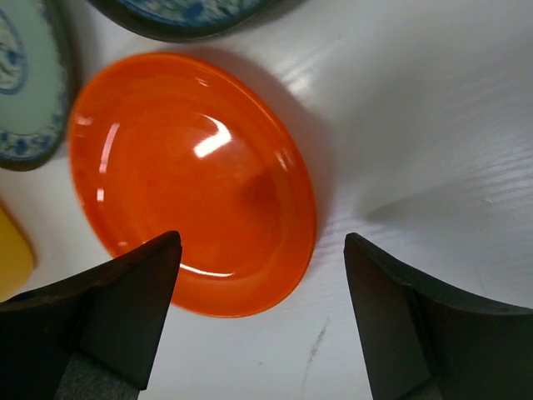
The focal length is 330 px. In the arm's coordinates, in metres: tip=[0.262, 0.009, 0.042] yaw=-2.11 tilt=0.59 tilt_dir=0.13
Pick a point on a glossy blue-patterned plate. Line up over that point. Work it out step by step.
Glossy blue-patterned plate: pixel (161, 20)
Spot straight below the gripper: (282, 215)
Gap right in the image ~ -0.055 m
Gap up in the image ~ 0.092 m
Image right, in the arm's axes = (cos(yaw), sin(yaw)) = (cos(-2.11), sin(-2.11)) = (-0.513, -0.858)
Image up, in the arm's axes = (-sin(yaw), cos(yaw)) = (0.858, -0.513)
Move = gap right * image right + gap up * image up = -0.055 * (-0.513, -0.858) + 0.092 * (0.858, -0.513) = (0.107, 0.000) m
New position = tip + move = (0.262, 0.009) + (0.107, 0.000) = (0.369, 0.009) m
Distance to move = sqrt(0.107**2 + 0.000**2) = 0.107 m
Lined up already (within 0.02 m)? 0.107 >= 0.02, so no
